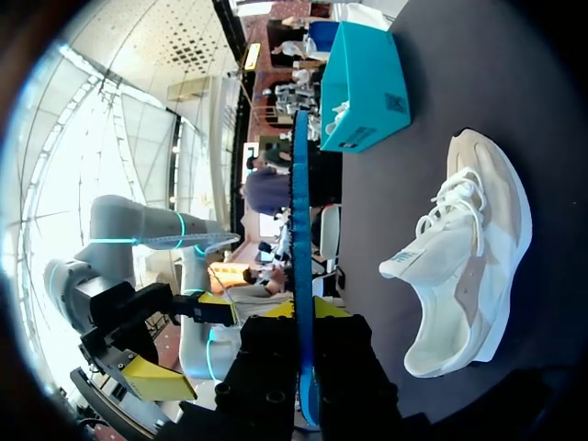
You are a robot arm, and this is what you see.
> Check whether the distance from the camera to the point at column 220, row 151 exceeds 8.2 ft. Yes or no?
Yes.
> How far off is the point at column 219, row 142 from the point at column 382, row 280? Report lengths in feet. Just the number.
22.3
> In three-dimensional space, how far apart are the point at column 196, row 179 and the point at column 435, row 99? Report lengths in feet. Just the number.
22.7
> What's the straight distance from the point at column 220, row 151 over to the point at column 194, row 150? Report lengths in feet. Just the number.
3.0
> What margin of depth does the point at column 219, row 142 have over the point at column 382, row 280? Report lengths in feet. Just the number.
17.1
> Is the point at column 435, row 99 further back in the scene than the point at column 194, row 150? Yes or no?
No.
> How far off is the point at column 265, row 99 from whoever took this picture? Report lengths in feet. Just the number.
19.5
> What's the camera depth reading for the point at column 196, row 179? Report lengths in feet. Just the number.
18.7
